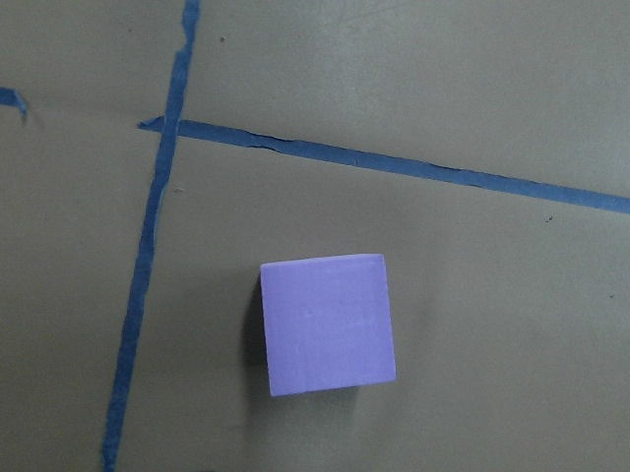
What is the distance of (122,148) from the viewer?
26.7 centimetres

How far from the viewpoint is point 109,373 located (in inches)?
10.30

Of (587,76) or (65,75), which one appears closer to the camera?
(65,75)

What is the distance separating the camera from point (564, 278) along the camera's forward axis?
0.288 metres

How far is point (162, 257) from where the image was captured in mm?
267

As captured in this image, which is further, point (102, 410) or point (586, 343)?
point (586, 343)

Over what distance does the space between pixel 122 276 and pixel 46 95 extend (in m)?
0.115

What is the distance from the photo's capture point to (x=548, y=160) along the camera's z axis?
11.44 inches

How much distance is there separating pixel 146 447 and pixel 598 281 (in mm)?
294

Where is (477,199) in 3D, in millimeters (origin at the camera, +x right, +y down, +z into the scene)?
(101, -22, 285)

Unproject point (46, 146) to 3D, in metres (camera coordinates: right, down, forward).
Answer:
(-0.156, -0.051, 0.263)

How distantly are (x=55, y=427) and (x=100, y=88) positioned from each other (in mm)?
198

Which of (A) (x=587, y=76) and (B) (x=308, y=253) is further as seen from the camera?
(A) (x=587, y=76)

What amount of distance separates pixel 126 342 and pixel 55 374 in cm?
4.3

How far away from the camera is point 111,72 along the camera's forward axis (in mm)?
268

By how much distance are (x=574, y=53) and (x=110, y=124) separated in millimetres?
295

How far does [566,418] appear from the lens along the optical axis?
0.934 ft

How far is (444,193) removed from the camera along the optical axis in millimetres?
283

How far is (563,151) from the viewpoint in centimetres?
29.2

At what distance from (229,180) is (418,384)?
169 mm

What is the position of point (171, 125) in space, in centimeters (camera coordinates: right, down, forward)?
(-8.6, -6.5, 27.0)
